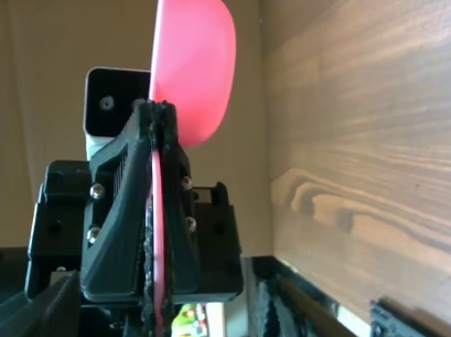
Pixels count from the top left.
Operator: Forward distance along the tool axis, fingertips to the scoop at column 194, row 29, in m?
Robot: roughly 0.077 m
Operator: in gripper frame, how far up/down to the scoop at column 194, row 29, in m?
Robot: 0.061 m up
